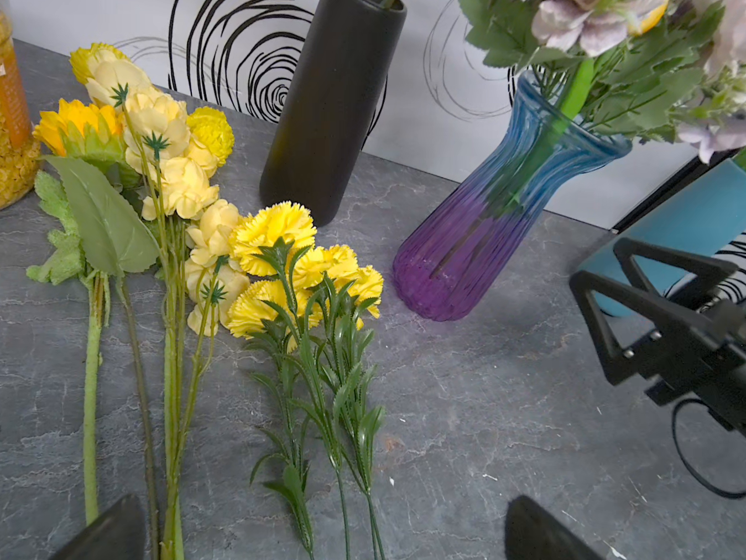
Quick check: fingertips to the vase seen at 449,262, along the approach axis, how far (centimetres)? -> 28.6 cm.
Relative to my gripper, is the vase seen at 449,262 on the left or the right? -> Right.
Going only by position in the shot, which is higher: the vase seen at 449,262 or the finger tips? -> The vase seen at 449,262.
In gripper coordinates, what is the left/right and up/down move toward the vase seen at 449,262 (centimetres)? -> 12.4 cm right and 5.2 cm down.
